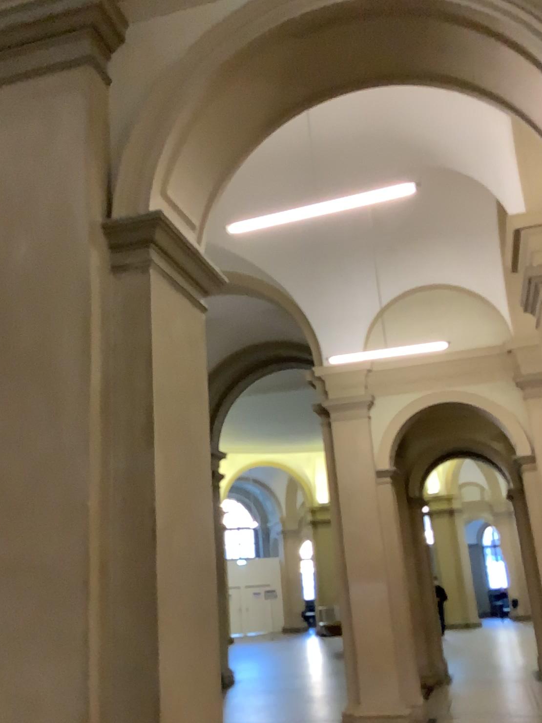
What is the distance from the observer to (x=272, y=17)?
10.7 feet

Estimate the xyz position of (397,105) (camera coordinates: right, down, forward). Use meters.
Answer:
(0.63, -1.29, 3.81)

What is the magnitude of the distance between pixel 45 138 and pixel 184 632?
6.92ft

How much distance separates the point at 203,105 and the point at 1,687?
2485 millimetres

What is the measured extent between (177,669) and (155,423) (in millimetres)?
913

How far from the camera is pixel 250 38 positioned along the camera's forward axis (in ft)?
10.8

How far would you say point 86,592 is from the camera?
270cm

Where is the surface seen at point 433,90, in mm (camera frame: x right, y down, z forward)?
(786, -1307, 3658)

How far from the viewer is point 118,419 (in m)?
3.01

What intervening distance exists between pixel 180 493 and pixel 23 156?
158cm

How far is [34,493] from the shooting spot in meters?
2.82

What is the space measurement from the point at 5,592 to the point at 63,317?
1.03m

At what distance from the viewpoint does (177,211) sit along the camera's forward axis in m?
3.45

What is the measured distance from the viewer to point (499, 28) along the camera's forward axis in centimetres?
300

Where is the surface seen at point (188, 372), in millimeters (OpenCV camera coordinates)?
(-354, 46, 3285)

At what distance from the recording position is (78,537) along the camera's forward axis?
2.76m

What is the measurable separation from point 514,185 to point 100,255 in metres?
1.86

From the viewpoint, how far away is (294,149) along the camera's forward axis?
404 cm
